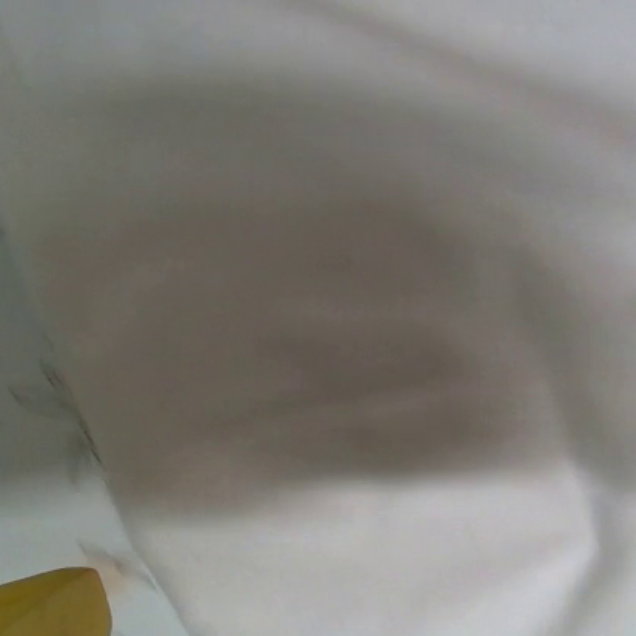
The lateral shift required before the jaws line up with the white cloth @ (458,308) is 14 millimetres to the right.
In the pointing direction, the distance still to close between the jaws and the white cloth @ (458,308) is 54 millimetres.
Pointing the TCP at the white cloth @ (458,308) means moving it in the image up.
